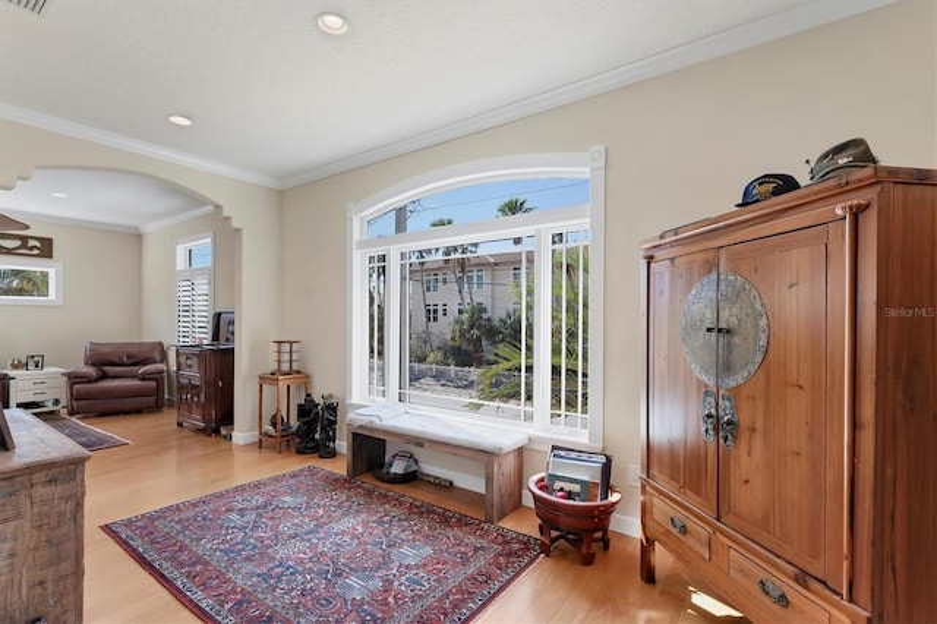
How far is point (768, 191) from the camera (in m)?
1.70
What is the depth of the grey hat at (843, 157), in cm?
142.1
